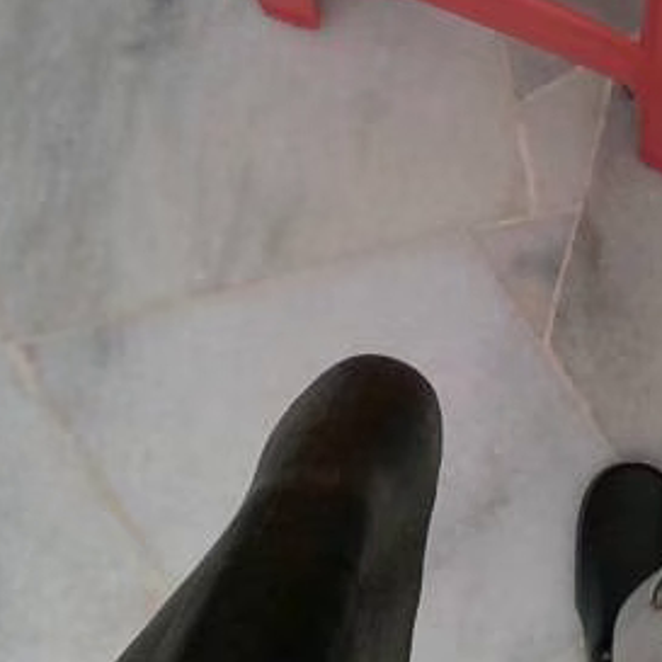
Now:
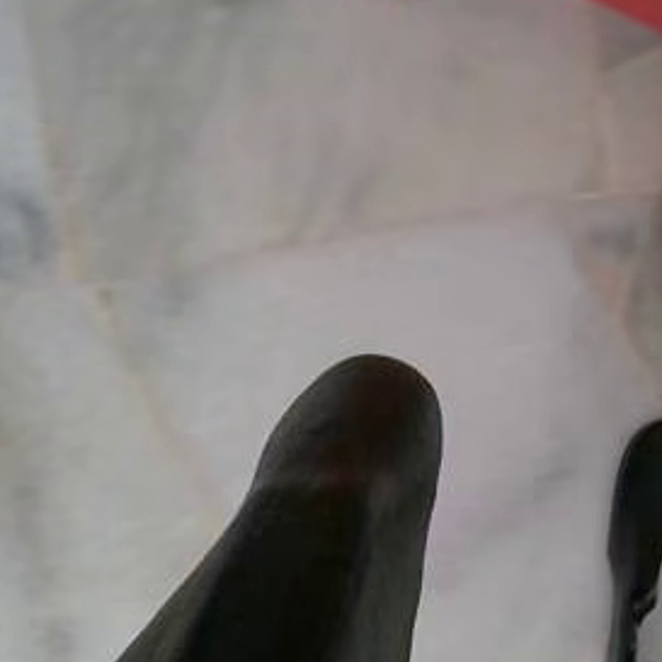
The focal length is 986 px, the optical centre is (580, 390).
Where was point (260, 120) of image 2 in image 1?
[177, 165]
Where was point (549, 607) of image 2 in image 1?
[495, 637]
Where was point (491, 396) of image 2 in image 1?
hidden
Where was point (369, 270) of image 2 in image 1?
[295, 309]
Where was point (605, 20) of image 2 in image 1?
[516, 46]
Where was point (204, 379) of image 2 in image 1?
[135, 429]
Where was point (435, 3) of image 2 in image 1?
[345, 39]
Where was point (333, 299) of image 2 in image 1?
[260, 340]
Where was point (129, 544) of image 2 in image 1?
[68, 600]
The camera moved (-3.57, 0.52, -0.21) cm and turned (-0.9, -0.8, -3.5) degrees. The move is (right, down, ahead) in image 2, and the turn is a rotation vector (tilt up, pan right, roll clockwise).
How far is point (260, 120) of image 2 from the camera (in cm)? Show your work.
In image 1: (177, 165)
Lens distortion: small
Corrected for the turn = (177, 165) rotated by (0.9, 0.8, 3.5) degrees = (206, 126)
Disparity in x = 206 - 260 = -54 px
Pixels from centre = 206 - 580 = -374 px
Depth = (focal length * move right - pixels from centre * move ahead) / disparity = (986 * (-3.57) - (-374) * (-0.21)) / (-54) = (-3520.02 - 78.54) / (-54) = -3598.56 / (-54) = 66.6 cm
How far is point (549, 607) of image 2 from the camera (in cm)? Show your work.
In image 1: (495, 637)
Lens distortion: small
Corrected for the turn = (495, 637) rotated by (0.9, 0.8, 3.5) degrees = (495, 615)
Disparity in x = 495 - 549 = -54 px
Pixels from centre = 495 - 580 = -85 px
Depth = (focal length * move right - pixels from centre * move ahead) / disparity = (986 * (-3.57) - (-85) * (-0.21)) / (-54) = (-3520.02 - 17.85) / (-54) = -3537.87 / (-54) = 65.5 cm
